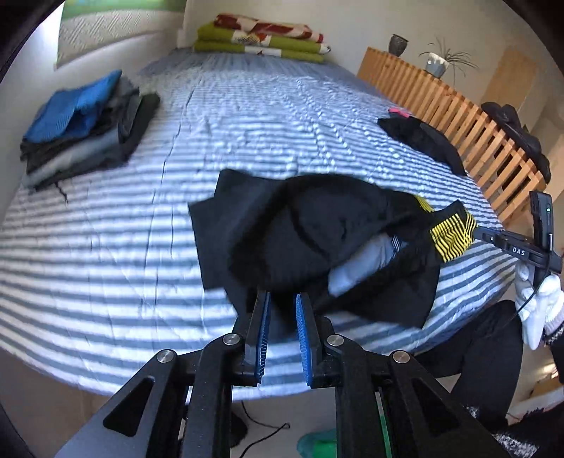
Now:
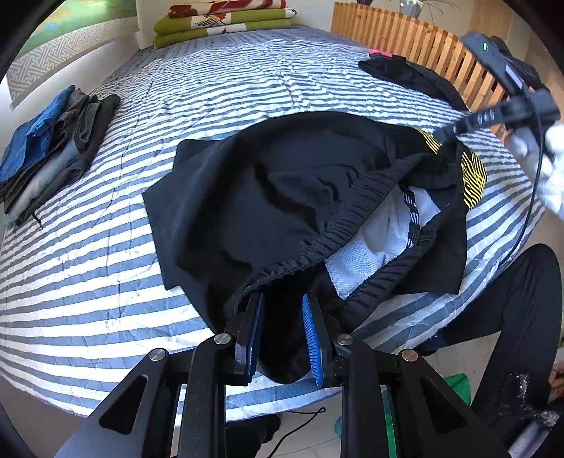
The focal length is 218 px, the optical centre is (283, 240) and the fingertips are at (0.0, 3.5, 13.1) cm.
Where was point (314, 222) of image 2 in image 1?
[328, 258]
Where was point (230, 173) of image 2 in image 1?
[275, 213]
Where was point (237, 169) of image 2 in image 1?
[277, 208]
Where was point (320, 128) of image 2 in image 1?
[343, 191]
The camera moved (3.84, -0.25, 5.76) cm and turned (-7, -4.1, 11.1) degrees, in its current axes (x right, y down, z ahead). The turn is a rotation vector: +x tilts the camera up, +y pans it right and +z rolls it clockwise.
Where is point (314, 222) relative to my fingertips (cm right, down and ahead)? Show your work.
Same point in image 1: (328, 258)
Lens distortion: small
Without the rotation = (328, 258) rotated by (7, 4.1, -11.1) degrees = (345, 221)
Disparity in x = 345 - 314 = 31 px
Pixels from centre = 345 - 283 = 62 px
Depth = (focal length * move right - pixels from centre * move ahead) / disparity = (218 * 3.84 - 62 * 5.76) / 31 = (837.12 - 357.12) / 31 = 480 / 31 = 15.5 cm
Right of the camera = (x - centre x) * depth / focal length = (314 - 283) * 15.5 / 218 = 2.2 cm
Down from the camera = (y - centre y) * depth / focal length = (222 - 240) * 15.5 / 218 = -1.3 cm
Offset = (right, down, depth) - fingertips = (2.2, -1.3, 15.5) - (0.0, 3.5, 13.1) = (2.2, -4.8, 2.4) cm
Between the fingers? no
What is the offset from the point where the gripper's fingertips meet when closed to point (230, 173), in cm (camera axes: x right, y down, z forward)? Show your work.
Same point in image 1: (275, 213)
Lens distortion: small
Without the rotation = (275, 213) rotated by (7, 4.1, -11.1) degrees = (283, 186)
Disparity in x = 283 - 230 = 53 px
Pixels from centre = 283 - 283 = 0 px
Depth = (focal length * move right - pixels from centre * move ahead) / disparity = (218 * 3.84 - 0 * 5.76) / 53 = (837.12 - 0) / 53 = 837.12 / 53 = 15.8 cm
Right of the camera: about -4.0 cm
Down from the camera: about -5.1 cm
Offset = (right, down, depth) - fingertips = (-4.0, -5.1, 15.8) - (0.0, 3.5, 13.1) = (-4.0, -8.6, 2.7) cm
Between the fingers? no
